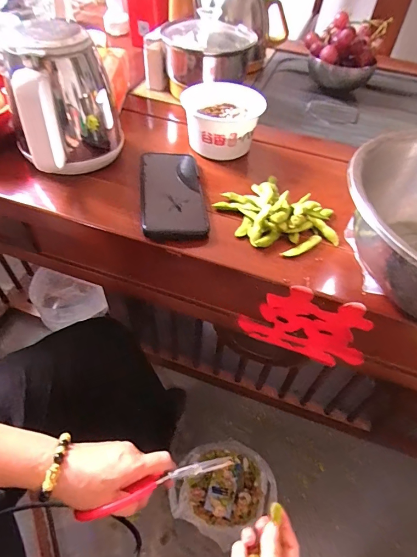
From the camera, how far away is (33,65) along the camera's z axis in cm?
36.6

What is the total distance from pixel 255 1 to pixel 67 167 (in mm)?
549

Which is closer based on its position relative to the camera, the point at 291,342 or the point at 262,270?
the point at 262,270

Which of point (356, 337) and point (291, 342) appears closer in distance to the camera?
point (356, 337)

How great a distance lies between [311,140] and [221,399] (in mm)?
739

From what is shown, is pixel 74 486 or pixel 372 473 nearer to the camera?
pixel 74 486

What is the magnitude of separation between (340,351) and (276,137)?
34.8 centimetres

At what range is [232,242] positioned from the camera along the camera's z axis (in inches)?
16.12

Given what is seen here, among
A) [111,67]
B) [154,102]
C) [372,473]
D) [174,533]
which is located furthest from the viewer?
[372,473]

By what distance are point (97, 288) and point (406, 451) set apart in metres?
1.025

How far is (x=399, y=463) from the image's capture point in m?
0.944

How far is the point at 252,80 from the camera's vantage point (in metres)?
0.700

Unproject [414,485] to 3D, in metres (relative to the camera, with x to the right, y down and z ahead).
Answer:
(0.554, 0.555, 0.936)

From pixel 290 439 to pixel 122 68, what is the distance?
954 millimetres

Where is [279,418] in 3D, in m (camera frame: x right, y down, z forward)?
(0.202, 0.398, 0.990)

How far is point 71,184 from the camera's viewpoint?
46.0cm

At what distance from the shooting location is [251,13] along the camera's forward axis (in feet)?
2.306

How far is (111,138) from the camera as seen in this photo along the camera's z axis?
50.0 cm

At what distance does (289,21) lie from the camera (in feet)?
4.611

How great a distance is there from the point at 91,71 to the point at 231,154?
9.39 inches

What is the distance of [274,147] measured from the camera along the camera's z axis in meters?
0.542

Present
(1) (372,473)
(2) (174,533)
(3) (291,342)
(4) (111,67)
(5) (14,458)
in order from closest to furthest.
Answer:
(5) (14,458) < (3) (291,342) < (4) (111,67) < (2) (174,533) < (1) (372,473)

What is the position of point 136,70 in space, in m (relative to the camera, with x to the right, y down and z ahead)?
(-0.147, -0.425, 0.713)
